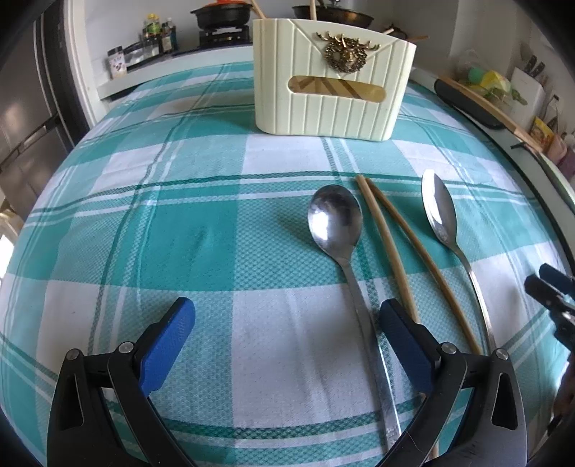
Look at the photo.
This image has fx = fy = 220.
What's the straight distance from the surface at (381, 209) over to the surface at (226, 176), in mm?
127
I'd like the distance from the camera to the surface at (292, 52). I need it in mm.
142
Can you tell me whether the surface at (381, 209) or the surface at (375, 252) is closer to the camera?
surface at (375, 252)
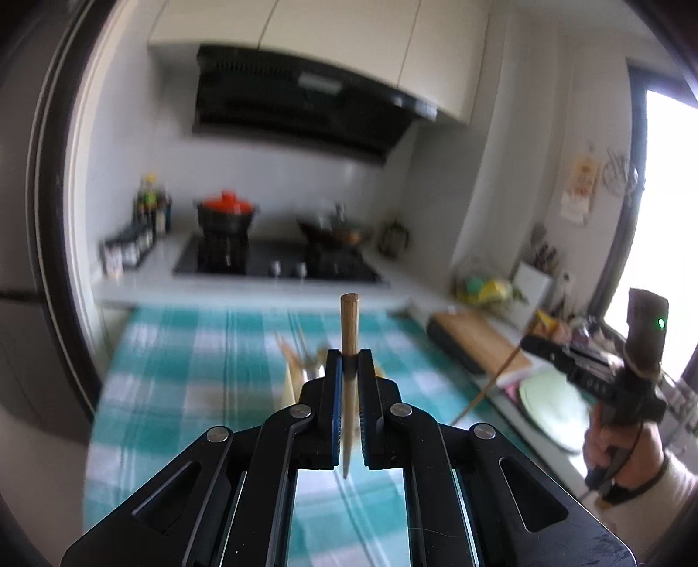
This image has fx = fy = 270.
What's the straight distance from the surface at (383, 366) over to the surface at (457, 111), in mm?
1021
I'd like the distance from the camera to the surface at (169, 223). I need it in mm.
970
Can you tell me whether the surface at (383, 366) or the surface at (457, 111) is closer to the camera?
surface at (383, 366)
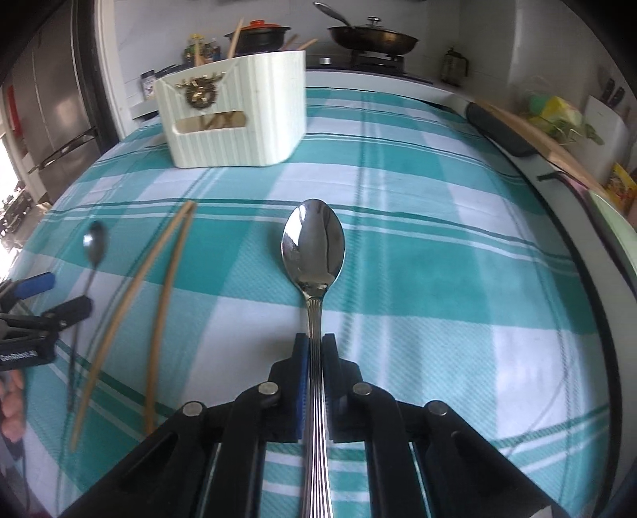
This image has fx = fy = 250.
What's the straight distance from the surface at (352, 430) over to the surface at (127, 145), in mm?
633
I'd like the distance from the camera to the surface at (494, 179). I need it in mm.
250
Can you tell me whether the surface at (255, 376) or the surface at (127, 145) is closer to the camera?
surface at (255, 376)
